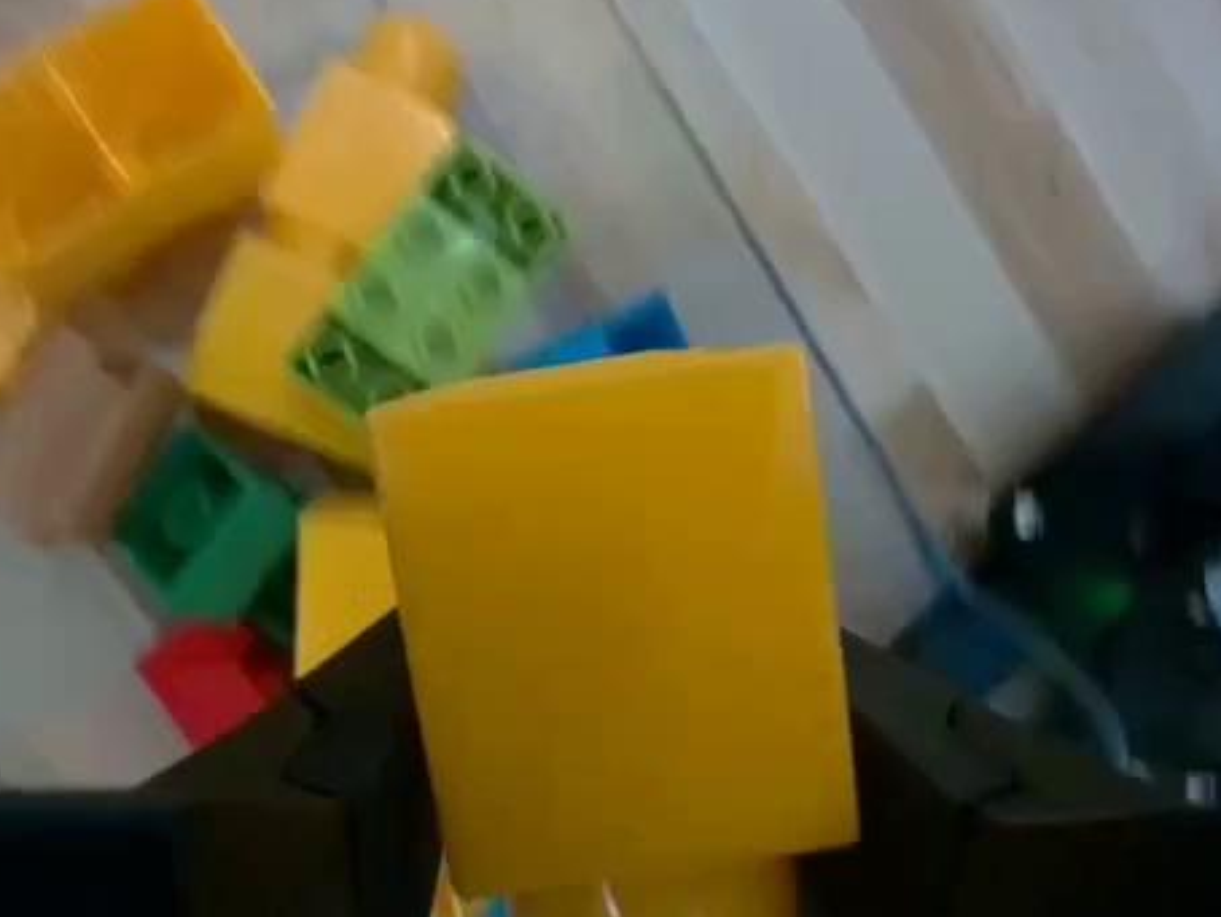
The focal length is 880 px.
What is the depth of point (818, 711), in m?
0.07
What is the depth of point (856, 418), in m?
0.27
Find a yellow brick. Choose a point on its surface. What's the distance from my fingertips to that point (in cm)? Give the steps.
Where the fingertips would meet: pixel (598, 621), depth ≈ 10.9 cm
Yellow brick: pixel (611, 614), depth ≈ 6.6 cm
Ahead = object depth − fingertip depth = 6.6 − 10.9 = -4.3 cm
Right of the fingertips ≈ -0.3 cm
Down from the fingertips ≈ -0.8 cm
Straight-line distance = √(ahead² + right² + down²) = √((-4.3)² + (-0.3)² + (-0.8)²) = 4.4 cm
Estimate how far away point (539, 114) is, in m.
0.24
